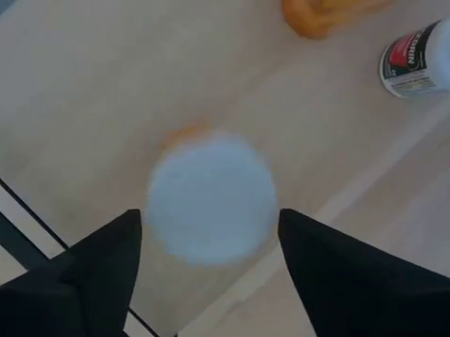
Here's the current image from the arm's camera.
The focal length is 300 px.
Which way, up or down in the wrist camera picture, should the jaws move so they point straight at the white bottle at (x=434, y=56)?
up

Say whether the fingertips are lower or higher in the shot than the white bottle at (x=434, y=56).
lower

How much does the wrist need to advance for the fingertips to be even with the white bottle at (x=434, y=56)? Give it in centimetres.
5.0

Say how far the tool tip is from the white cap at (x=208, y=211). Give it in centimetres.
2.1

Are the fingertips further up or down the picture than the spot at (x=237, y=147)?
down

